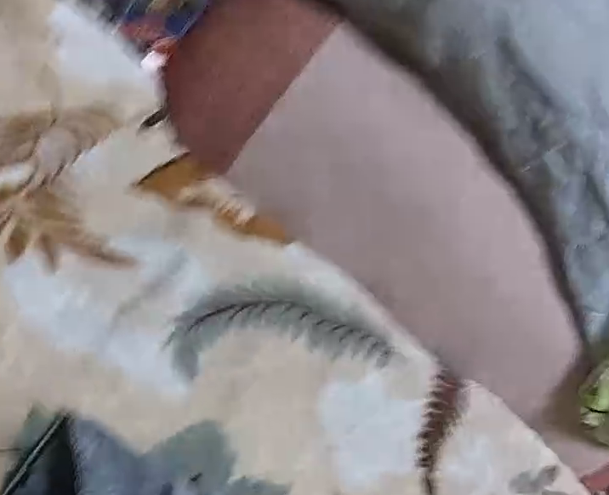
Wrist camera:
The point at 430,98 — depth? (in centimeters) It's 45.6 centimeters away.
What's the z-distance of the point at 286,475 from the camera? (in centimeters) Maybe 27.4 centimeters.
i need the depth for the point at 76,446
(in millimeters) I'd say 201 millimeters.
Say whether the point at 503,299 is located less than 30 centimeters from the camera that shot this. No.
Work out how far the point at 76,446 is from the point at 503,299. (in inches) approx 17.4 inches
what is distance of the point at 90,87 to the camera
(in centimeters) That's 35.4 centimeters.
